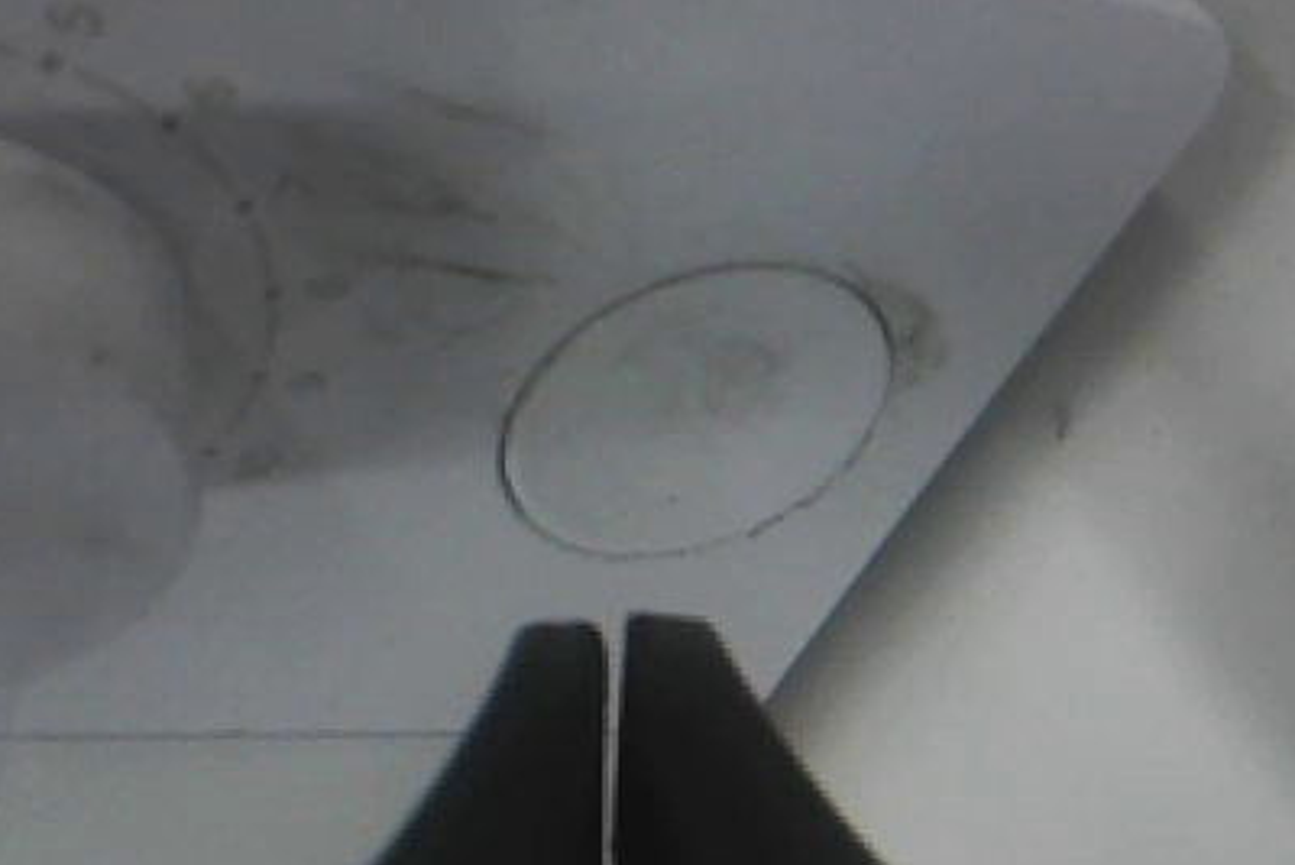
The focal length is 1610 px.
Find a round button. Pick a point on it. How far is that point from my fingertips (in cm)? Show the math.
Where the fingertips would meet: at (604, 745), depth ≈ 12.0 cm
Round button: at (700, 413), depth ≈ 13.9 cm
Forward = object depth − fingertip depth = 13.9 − 12.0 = 1.9 cm
Right of the fingertips ≈ 0.8 cm
Down from the fingertips ≈ -2.4 cm
Total distance = √(forward² + right² + down²) = √(1.9² + 0.8² + (-2.4)²) = 3.2 cm
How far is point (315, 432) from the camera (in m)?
0.127
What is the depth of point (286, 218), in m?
0.112
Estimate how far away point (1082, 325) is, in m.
0.166
